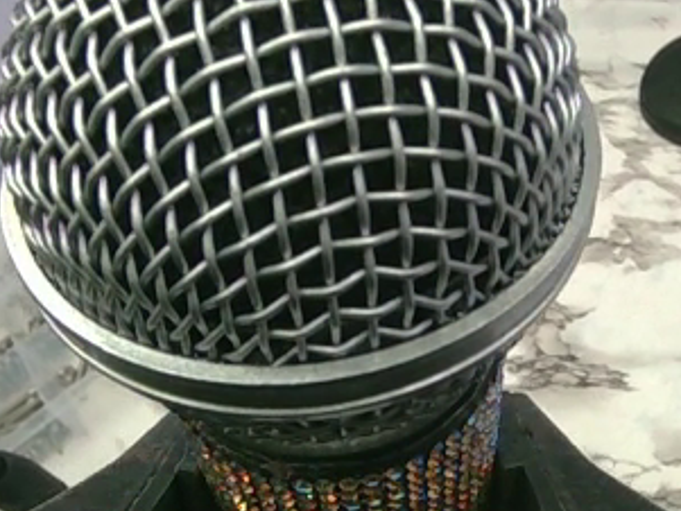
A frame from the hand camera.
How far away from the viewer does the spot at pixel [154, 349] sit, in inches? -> Roughly 2.9 inches
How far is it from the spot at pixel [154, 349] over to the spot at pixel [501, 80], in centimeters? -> Roughly 3.6 centimeters
